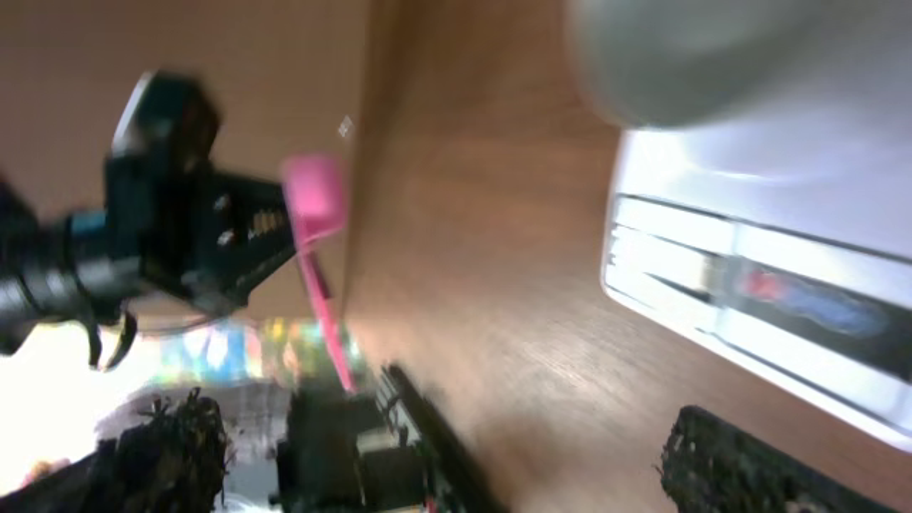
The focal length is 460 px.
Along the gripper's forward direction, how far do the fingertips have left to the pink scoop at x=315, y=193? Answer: Close to 17.0 cm.
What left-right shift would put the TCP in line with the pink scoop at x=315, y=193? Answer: Around 7.5 cm to the left.
